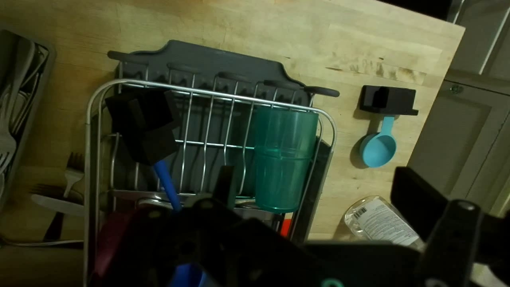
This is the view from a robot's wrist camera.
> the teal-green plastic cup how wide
79mm
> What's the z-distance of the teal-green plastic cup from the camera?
382mm
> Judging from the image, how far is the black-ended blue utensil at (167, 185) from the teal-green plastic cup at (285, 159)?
161mm
